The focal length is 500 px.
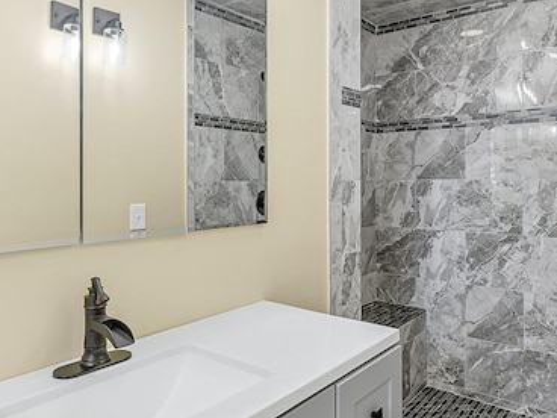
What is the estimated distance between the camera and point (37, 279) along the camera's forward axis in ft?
3.76

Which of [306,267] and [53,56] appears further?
[306,267]

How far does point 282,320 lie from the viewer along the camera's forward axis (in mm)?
1506

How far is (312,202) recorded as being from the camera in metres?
1.95

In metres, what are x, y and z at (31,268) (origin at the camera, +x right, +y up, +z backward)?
(-0.56, -0.14, -1.14)

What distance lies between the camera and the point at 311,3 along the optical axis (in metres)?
1.95

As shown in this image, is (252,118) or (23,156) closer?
(23,156)

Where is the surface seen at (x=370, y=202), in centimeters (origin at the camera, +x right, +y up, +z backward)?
(61, 4, -331)

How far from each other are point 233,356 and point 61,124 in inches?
26.8

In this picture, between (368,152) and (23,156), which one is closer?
(23,156)

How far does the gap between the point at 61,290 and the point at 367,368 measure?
2.51ft

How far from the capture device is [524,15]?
2.76 m

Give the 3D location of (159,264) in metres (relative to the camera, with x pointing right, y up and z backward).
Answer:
(-0.34, -0.16, -1.42)

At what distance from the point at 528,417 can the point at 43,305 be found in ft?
8.65

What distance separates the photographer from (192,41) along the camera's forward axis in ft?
4.99

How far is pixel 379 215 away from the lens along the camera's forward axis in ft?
10.9

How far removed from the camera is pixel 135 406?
112 centimetres

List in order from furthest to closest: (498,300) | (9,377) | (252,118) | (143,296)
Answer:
1. (498,300)
2. (252,118)
3. (143,296)
4. (9,377)

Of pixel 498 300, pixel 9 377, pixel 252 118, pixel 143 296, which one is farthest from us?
pixel 498 300

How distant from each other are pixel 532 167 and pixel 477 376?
1.24 meters

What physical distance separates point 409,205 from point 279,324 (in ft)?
6.36

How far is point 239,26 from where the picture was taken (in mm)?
1661

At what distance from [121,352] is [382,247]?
2347 millimetres
